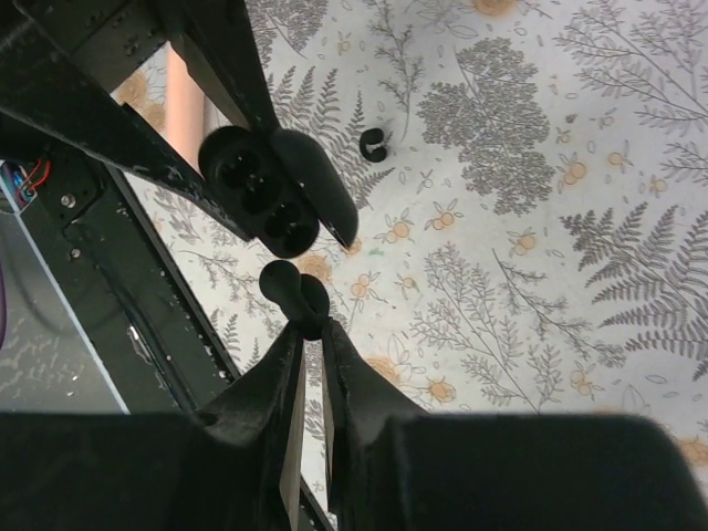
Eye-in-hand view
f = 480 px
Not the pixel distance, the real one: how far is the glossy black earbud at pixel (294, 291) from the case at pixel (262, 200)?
5.3 centimetres
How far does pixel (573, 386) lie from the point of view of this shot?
36.3 centimetres
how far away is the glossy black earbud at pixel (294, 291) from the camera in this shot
13.5 centimetres
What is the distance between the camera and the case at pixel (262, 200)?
17.5 centimetres
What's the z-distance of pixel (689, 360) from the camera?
34.3 centimetres
